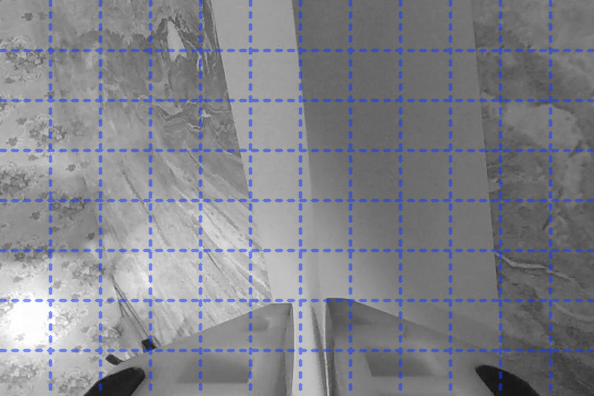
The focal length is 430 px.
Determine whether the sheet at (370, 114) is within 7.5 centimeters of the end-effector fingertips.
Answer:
yes
